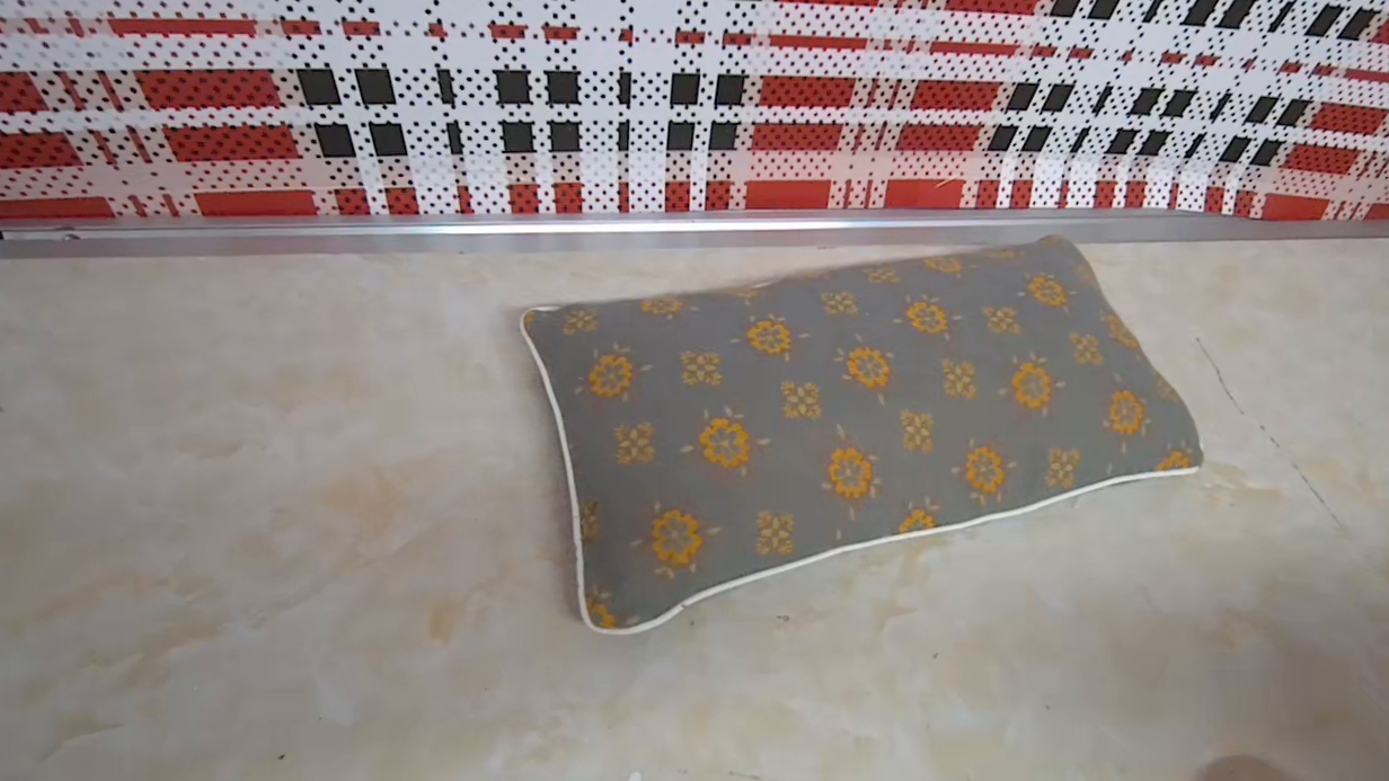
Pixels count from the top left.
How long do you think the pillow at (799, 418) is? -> Approximately 332 millimetres.
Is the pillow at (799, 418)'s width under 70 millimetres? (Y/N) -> N.
